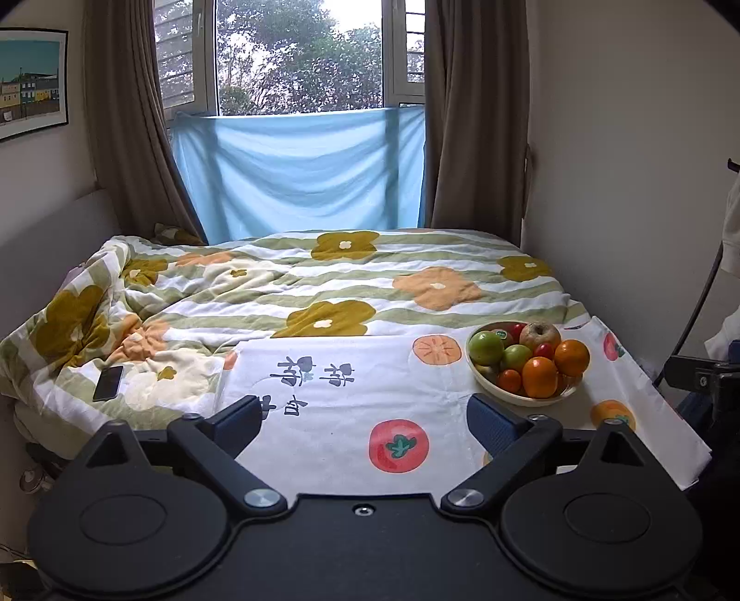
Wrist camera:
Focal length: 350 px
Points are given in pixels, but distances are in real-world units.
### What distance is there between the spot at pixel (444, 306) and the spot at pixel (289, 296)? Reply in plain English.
roughly 49.7 centimetres

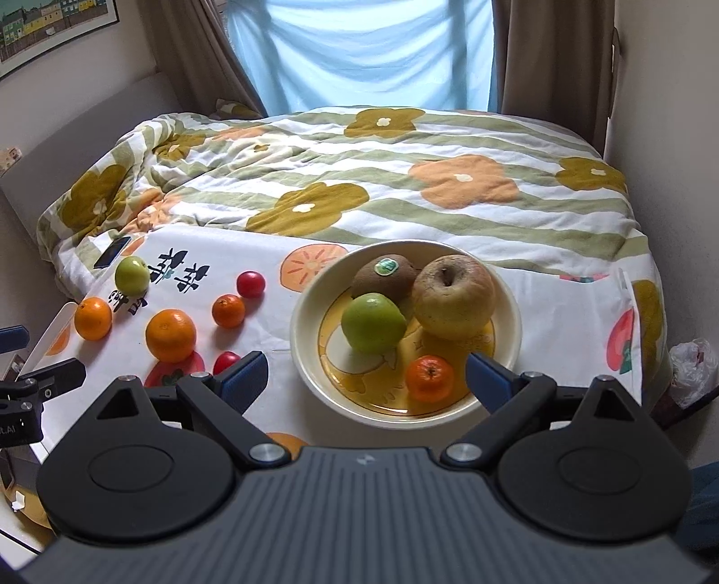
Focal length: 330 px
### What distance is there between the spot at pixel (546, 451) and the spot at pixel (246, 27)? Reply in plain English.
roughly 191.1 centimetres

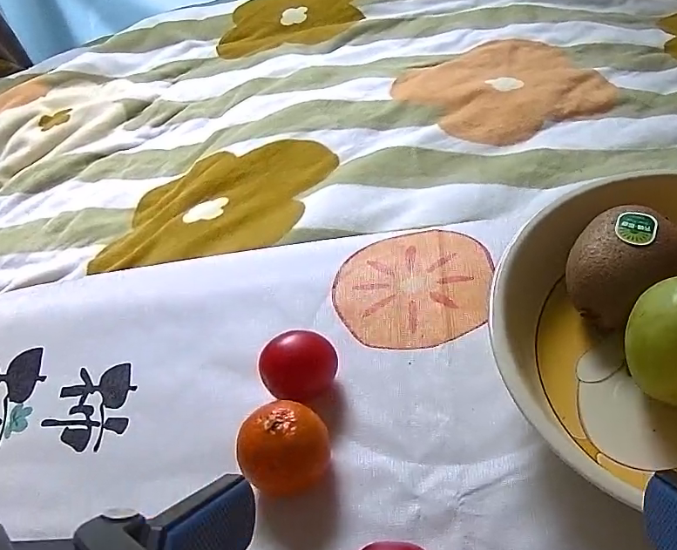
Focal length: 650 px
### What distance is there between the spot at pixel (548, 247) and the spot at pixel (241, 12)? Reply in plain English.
roughly 103.4 centimetres

